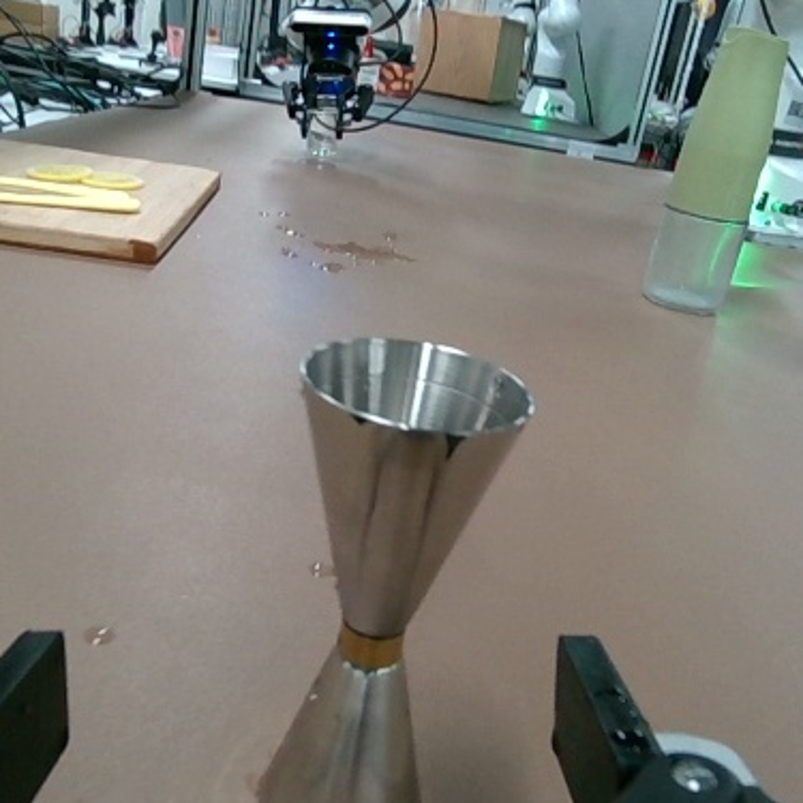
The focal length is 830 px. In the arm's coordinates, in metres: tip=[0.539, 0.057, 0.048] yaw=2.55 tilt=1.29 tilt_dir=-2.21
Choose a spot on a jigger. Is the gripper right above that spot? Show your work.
Jigger: pixel (395, 435)
Going straight down, the gripper lands at: (315, 649)
Offset right in the picture ≈ 0.008 m
Offset up in the picture ≈ 0.001 m
Picture right, in the arm's axes = (cos(yaw), sin(yaw)) = (cos(2.55), sin(2.55)) = (-0.830, 0.558)
Picture up, in the arm's axes = (-sin(yaw), cos(yaw)) = (-0.558, -0.830)
Move = offset right × picture right + offset up × picture up = 0.008 × (-0.830, 0.558) + 0.001 × (-0.558, -0.830) = (-0.007, 0.004) m
Target = tip + move = (0.539, 0.057) + (-0.007, 0.004) = (0.532, 0.061) m
Length of the move = √((-0.007)² + 0.004²) = 0.008 m
Lined up (within 0.02 m)? 0.008 < 0.02, so yes
